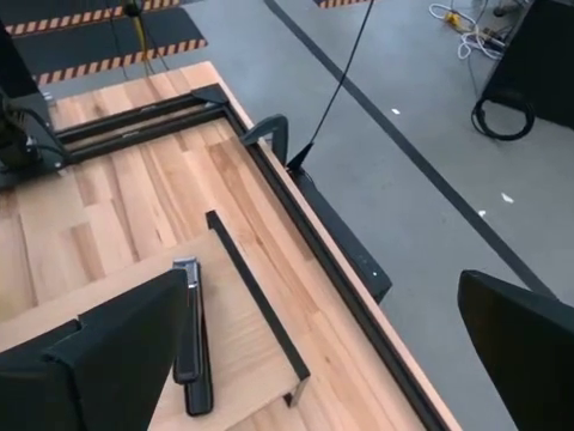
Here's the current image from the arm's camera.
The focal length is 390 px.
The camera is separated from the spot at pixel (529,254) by 5.5 ft.
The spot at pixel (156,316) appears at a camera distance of 0.3 ft.
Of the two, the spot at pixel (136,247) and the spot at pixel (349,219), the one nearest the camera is the spot at pixel (136,247).
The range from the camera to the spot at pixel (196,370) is 1.0 ft.
